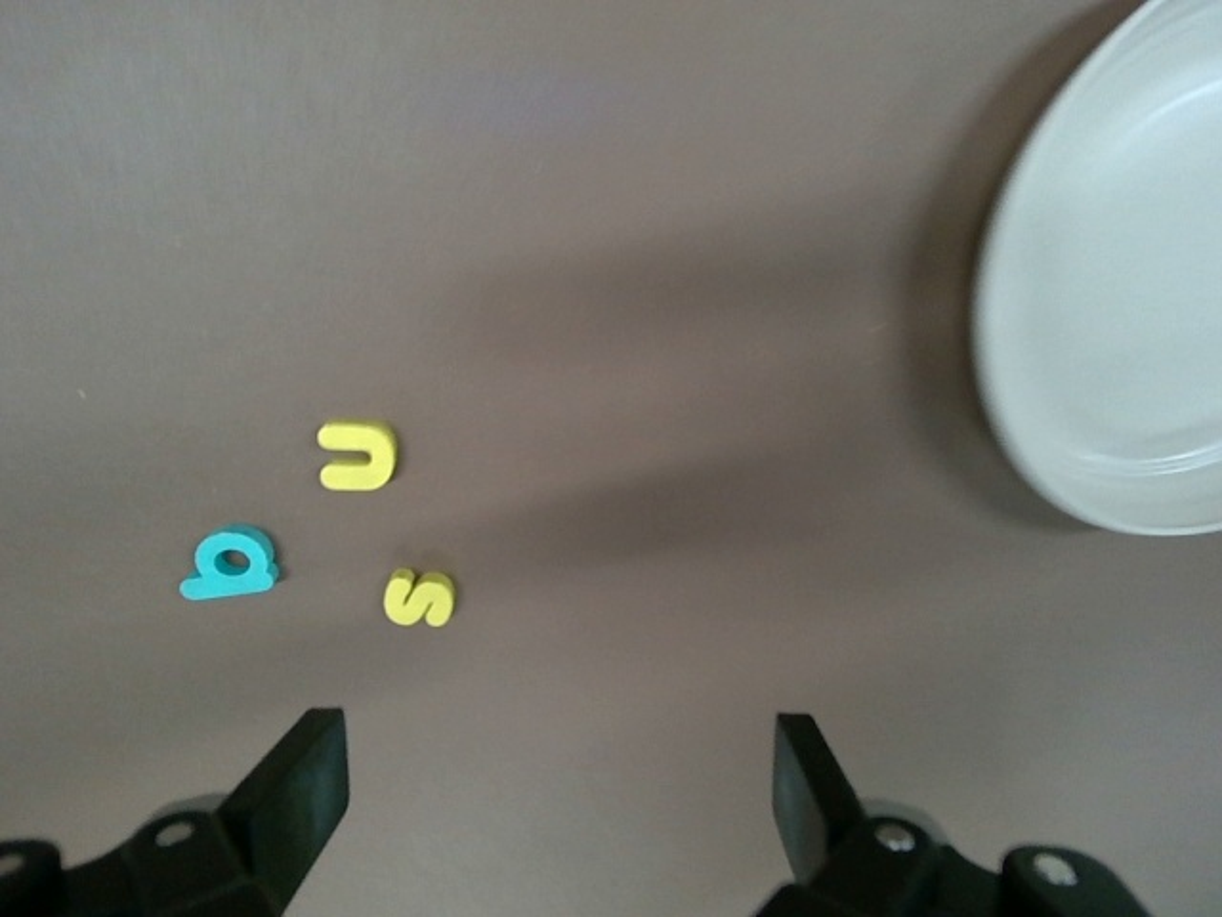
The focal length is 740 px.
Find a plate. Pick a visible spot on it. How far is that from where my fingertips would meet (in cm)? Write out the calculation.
Where the fingertips would meet: at (567, 730), depth: about 16.4 cm
Plate: at (1096, 335), depth: about 26.6 cm
Forward = object depth - fingertip depth = 26.6 - 16.4 = 10.2 cm
Right of the fingertips: about 18.6 cm
Down from the fingertips: about -10.6 cm
Distance = sqrt(forward^2 + right^2 + down^2) = sqrt(10.2^2 + 18.6^2 + (-10.6)^2) = 23.7 cm
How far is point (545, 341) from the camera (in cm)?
25.1
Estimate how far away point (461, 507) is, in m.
0.269
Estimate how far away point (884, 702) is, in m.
0.323
